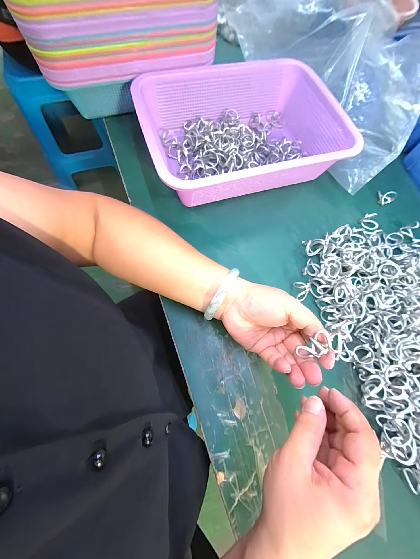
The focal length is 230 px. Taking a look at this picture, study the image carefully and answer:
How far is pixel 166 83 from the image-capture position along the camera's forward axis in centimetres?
34.5

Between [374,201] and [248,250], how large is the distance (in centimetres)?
25.3

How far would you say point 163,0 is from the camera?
0.281 m

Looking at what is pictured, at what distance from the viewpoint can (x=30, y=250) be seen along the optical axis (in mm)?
175

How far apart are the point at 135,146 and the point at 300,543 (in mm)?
491

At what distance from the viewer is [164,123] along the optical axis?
38.8cm

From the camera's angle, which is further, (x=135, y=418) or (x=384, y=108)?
(x=384, y=108)

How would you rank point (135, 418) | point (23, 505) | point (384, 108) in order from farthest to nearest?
point (384, 108) > point (135, 418) > point (23, 505)

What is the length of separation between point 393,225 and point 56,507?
52.0cm

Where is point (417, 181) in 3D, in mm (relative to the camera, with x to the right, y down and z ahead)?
(378, -178, 411)

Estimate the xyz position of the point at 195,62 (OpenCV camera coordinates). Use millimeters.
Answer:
(-22, -342, 355)

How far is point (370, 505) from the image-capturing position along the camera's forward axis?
141 millimetres

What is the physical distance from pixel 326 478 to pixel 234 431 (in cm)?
11.9

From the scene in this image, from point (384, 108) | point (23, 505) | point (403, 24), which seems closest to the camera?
point (23, 505)

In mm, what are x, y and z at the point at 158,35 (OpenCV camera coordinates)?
(-71, -339, 312)

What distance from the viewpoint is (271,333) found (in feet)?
0.829

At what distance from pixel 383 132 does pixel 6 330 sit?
538 mm

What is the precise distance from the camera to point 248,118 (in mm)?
434

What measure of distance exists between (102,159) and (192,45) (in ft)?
3.024

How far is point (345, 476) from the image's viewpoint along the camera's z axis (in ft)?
0.500

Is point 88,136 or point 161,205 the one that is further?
point 88,136

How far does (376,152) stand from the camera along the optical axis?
14.73 inches
